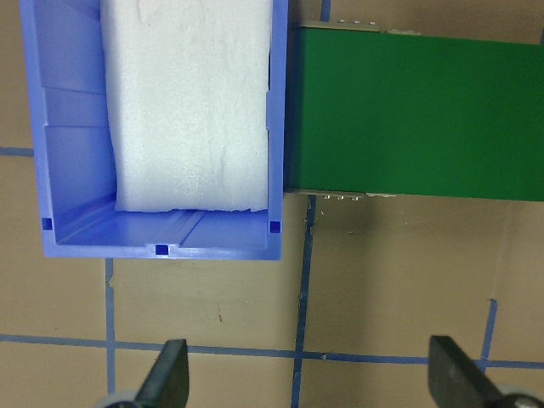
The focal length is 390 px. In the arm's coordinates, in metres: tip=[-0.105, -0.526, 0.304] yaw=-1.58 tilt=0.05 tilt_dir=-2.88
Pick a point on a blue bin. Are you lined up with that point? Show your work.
Blue bin: pixel (82, 225)
Where the gripper would land: (283, 212)
Gap right in the picture: about -0.191 m
Gap up in the picture: about 0.008 m, after correcting for the viewing angle (in raw pixels, the point is below the landing spot)
Picture right, in the arm's axes = (cos(yaw), sin(yaw)) = (cos(-1.58), sin(-1.58)) = (-0.009, -1.000)
Picture up, in the arm's axes = (-sin(yaw), cos(yaw)) = (1.000, -0.009)
Move = gap right * picture right + gap up * picture up = -0.191 * (-0.009, -1.000) + 0.008 * (1.000, -0.009) = (0.010, 0.191) m
Target = tip + move = (-0.105, -0.526) + (0.010, 0.191) = (-0.095, -0.335) m
Distance to move = sqrt(0.010^2 + 0.191^2) = 0.191 m
Lined up (within 0.02 m)? 0.191 >= 0.02, so no
